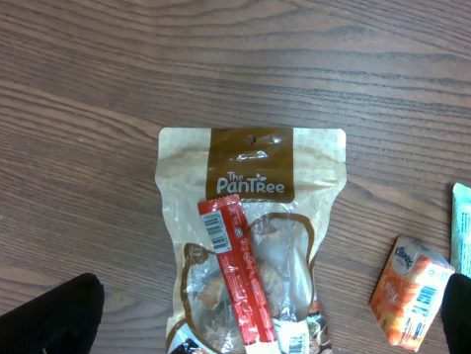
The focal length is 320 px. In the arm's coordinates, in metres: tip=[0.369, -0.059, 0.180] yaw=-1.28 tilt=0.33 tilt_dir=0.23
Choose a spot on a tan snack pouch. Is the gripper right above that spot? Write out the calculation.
Tan snack pouch: at (278, 166)
Where the gripper would land: (262, 195)
Error right in the picture ≈ 0.014 m
Error up in the picture ≈ 0.021 m
Picture right, in the arm's axes = (cos(yaw), sin(yaw)) = (cos(-1.28), sin(-1.28)) = (0.287, -0.958)
Picture up, in the arm's axes = (-sin(yaw), cos(yaw)) = (0.958, 0.287)
Move = error right × picture right + error up × picture up = 0.014 × (0.287, -0.958) + 0.021 × (0.958, 0.287) = (0.024, -0.007) m
New position = tip + move = (0.369, -0.059) + (0.024, -0.007) = (0.393, -0.066) m
Length of the move = √(0.024² + (-0.007)²) = 0.025 m
Lined up (within 0.02 m)? 0.025 ≥ 0.02, so no
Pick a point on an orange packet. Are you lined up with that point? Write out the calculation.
Orange packet: at (406, 302)
Where the gripper would land: (262, 195)
Error right in the picture ≈ 0.110 m
Error up in the picture ≈ -0.079 m
Picture right, in the arm's axes = (cos(yaw), sin(yaw)) = (cos(-1.28), sin(-1.28)) = (0.287, -0.958)
Picture up, in the arm's axes = (-sin(yaw), cos(yaw)) = (0.958, 0.287)
Move = error right × picture right + error up × picture up = 0.110 × (0.287, -0.958) + (-0.079) × (0.958, 0.287) = (-0.044, -0.128) m
New position = tip + move = (0.369, -0.059) + (-0.044, -0.128) = (0.325, -0.187) m
Length of the move = √((-0.044)² + (-0.128)²) = 0.135 m
Lined up (within 0.02 m)? 0.135 ≥ 0.02, so no
